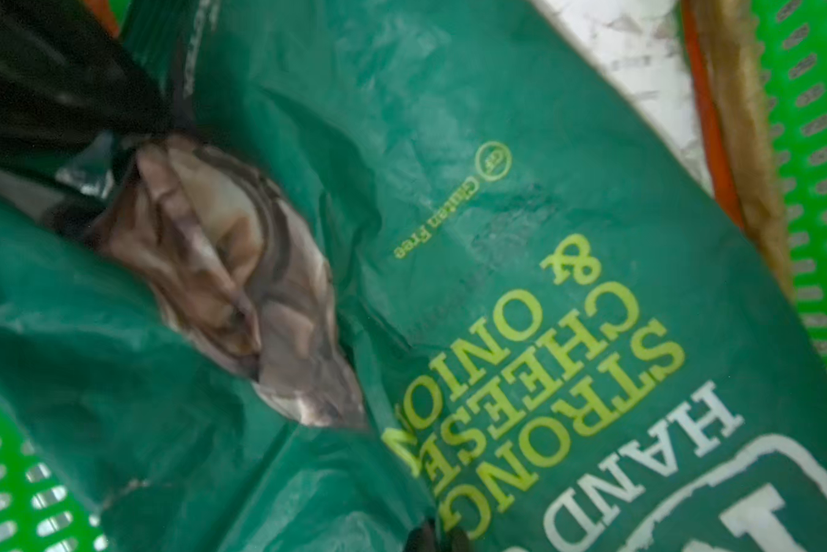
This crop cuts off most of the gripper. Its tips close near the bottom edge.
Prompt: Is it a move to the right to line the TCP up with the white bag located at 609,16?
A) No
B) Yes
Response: B

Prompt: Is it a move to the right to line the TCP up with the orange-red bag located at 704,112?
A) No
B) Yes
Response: B

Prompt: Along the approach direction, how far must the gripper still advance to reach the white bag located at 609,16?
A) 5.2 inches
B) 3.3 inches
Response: B

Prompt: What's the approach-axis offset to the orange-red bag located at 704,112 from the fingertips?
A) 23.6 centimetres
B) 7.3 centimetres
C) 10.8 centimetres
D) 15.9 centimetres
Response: B

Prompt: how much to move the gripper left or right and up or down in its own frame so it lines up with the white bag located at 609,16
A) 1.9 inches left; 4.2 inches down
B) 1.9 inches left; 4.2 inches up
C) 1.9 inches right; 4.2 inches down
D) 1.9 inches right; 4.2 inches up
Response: D

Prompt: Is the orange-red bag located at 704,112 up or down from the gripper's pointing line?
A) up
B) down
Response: A

